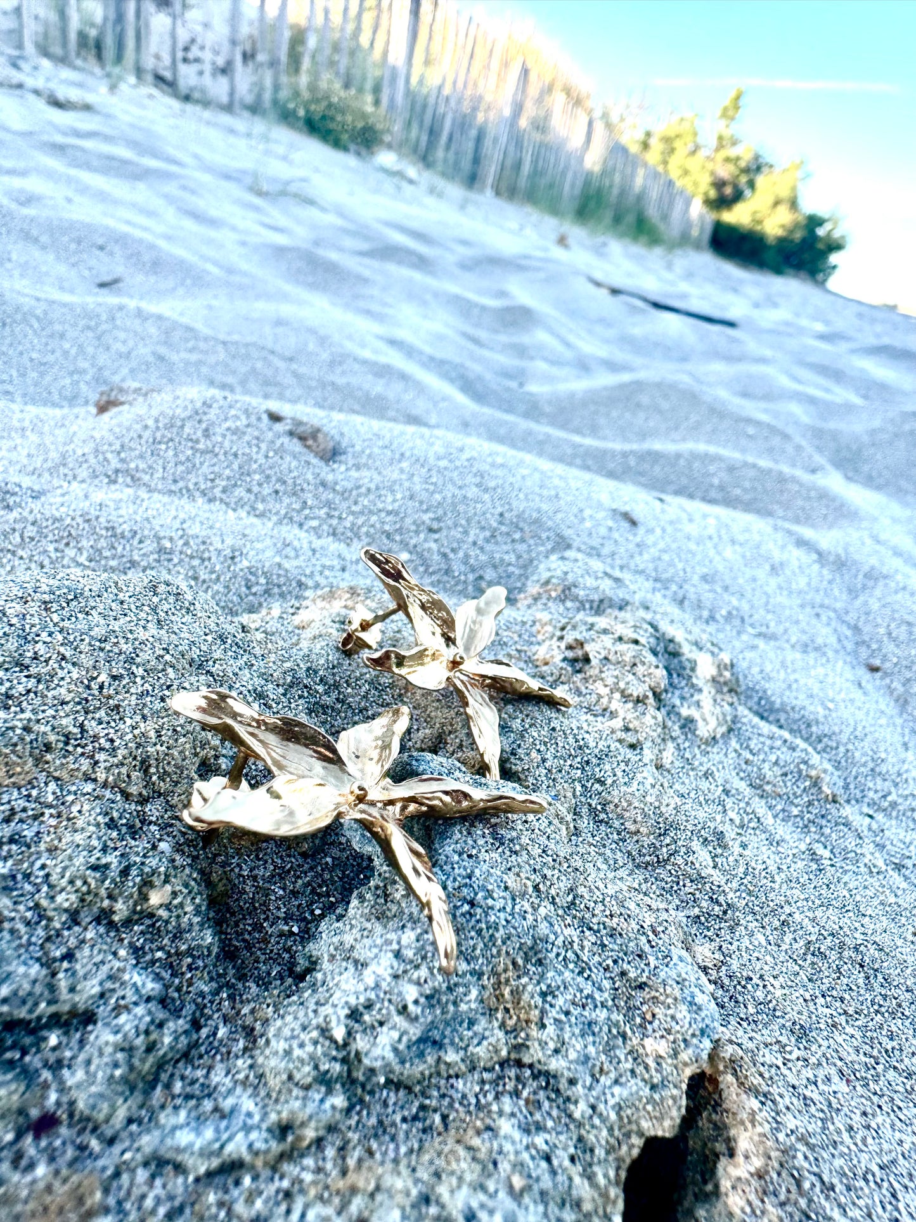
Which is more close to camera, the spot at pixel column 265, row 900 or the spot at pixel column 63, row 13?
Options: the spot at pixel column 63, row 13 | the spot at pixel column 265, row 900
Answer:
the spot at pixel column 265, row 900
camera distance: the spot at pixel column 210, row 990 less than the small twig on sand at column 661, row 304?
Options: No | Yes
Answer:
Yes
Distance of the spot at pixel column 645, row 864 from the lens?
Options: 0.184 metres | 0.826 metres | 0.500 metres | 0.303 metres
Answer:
0.826 metres
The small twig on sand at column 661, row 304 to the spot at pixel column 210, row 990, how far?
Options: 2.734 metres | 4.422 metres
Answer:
2.734 metres
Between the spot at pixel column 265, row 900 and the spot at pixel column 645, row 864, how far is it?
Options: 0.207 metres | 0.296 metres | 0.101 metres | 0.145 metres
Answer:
0.296 metres
